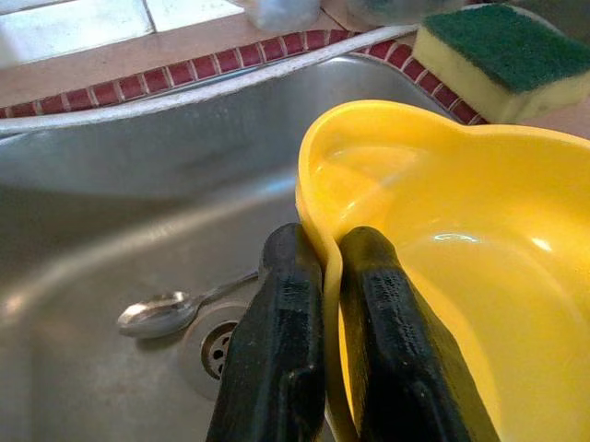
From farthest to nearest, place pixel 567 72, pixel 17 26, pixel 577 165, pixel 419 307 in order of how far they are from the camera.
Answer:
pixel 17 26 → pixel 567 72 → pixel 577 165 → pixel 419 307

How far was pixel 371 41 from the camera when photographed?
0.948 feet

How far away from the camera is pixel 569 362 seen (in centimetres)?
12.4

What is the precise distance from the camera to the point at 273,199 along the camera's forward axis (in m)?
0.39

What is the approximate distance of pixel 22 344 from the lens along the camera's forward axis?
12.12 inches

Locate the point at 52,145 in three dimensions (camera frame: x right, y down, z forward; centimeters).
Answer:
(-18.2, -5.5, 27.3)

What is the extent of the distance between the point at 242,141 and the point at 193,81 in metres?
0.07

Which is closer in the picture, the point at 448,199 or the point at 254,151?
the point at 448,199

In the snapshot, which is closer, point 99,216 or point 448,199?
point 448,199

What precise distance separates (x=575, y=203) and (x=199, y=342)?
11.32 inches

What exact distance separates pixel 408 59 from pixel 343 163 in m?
0.20

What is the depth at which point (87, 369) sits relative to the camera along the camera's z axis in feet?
1.02

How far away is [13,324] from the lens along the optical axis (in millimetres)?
309

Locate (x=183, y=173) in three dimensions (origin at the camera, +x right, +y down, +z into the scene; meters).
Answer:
(-0.104, -0.043, 0.339)

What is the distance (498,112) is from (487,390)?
164mm

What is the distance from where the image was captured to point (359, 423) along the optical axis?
0.07 m

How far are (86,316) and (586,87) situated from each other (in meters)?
0.42

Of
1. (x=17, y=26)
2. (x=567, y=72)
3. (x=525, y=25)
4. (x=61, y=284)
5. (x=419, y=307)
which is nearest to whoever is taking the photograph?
(x=419, y=307)

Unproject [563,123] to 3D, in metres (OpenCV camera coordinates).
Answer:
(0.160, -0.058, 0.219)

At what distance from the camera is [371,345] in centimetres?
6.1

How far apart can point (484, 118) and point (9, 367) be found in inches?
15.53

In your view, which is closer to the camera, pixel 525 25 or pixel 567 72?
pixel 567 72

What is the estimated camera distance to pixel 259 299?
7.1 cm
